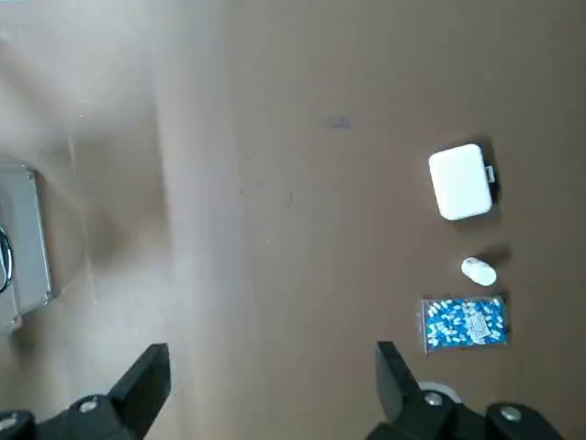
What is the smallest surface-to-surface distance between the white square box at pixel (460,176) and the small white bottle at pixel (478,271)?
Around 7.2 centimeters

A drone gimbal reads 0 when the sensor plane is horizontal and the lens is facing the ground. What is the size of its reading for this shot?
Around 9 degrees

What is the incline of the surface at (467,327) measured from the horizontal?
Around 2 degrees

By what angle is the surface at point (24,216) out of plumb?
Around 3 degrees

